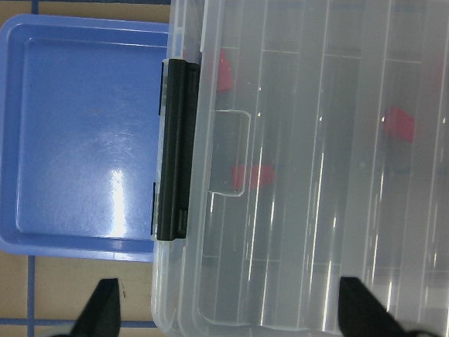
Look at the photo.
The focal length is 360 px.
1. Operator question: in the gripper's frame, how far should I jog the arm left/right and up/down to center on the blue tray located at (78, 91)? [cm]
left: 19.4 cm, up: 10.8 cm
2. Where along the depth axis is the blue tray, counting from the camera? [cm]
~52.0 cm
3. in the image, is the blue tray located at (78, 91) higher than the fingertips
yes
